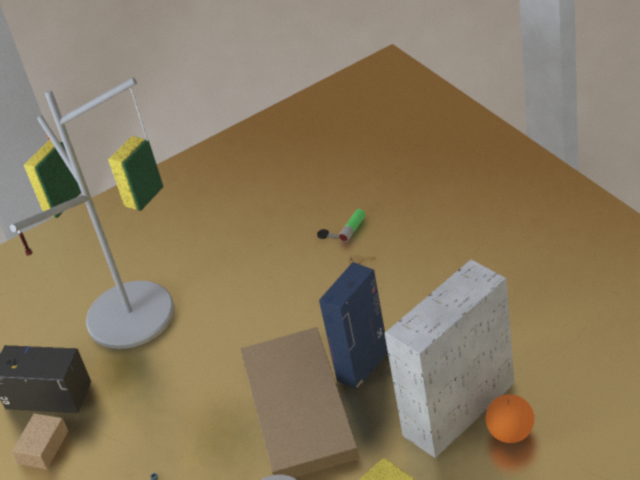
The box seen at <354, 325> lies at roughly 1.8 meters from the camera.
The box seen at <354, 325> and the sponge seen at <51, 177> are 0.5 meters apart.
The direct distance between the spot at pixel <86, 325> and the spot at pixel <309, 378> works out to 0.4 meters.
